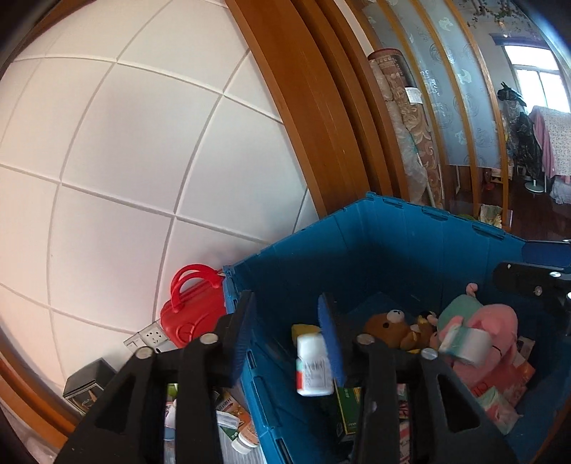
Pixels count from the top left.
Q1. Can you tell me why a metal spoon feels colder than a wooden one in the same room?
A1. Metal conducts heat away from your hand faster than wood does.

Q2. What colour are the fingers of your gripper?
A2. Black

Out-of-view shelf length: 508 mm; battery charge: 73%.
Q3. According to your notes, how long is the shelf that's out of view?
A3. 508 mm

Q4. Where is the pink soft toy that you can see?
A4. In the blue crate

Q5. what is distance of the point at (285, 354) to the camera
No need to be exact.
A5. 0.40 m.

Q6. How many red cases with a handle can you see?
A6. I can see one red case with a handle.

